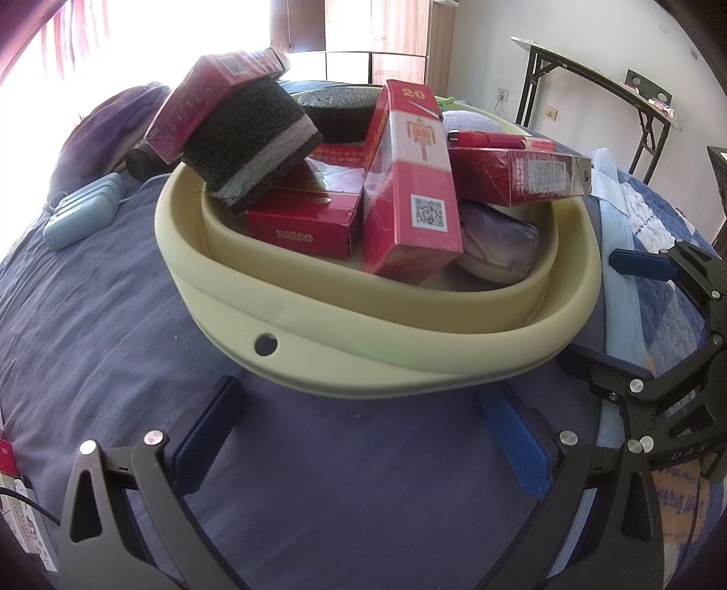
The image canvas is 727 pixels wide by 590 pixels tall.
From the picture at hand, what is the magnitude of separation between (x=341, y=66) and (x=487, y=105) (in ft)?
3.16

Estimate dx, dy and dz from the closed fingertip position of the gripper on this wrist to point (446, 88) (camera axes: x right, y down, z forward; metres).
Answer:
(0.553, -1.406, 1.311)

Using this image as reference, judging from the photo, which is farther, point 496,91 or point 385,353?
point 496,91

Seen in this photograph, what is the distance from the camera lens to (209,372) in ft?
0.37

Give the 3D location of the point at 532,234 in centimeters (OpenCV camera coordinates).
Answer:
(7.2, -2.5, 10.2)

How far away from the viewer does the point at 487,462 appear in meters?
0.09

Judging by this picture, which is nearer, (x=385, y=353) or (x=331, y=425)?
(x=385, y=353)

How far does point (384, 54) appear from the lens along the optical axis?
46.01 inches

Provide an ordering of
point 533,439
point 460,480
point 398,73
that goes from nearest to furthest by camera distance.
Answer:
1. point 533,439
2. point 460,480
3. point 398,73

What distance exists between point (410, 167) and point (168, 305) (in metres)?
0.14

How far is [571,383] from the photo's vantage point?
112 millimetres

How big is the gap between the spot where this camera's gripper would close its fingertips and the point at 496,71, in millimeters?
1937

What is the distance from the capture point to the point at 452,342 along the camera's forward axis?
0.07m

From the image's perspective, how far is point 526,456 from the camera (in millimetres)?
67

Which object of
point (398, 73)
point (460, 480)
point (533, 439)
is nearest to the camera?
point (533, 439)

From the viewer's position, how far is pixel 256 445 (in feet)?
0.31

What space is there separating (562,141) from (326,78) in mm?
1577

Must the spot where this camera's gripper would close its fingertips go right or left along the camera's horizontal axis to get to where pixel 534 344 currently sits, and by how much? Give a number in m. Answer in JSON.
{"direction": "right", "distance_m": 0.051}

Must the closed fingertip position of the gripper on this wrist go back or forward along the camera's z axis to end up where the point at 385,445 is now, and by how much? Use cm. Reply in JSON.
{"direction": "back", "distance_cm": 3.2}

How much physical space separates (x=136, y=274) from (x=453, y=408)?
8.11 inches

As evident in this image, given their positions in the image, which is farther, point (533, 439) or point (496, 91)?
point (496, 91)

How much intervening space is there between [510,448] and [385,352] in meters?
0.06

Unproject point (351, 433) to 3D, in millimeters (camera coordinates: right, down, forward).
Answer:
(-6, 57, 102)

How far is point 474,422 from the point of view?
0.342ft

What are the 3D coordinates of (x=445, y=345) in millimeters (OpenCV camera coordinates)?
(21, 14, 70)

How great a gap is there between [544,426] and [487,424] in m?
0.04

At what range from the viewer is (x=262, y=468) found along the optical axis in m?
0.09
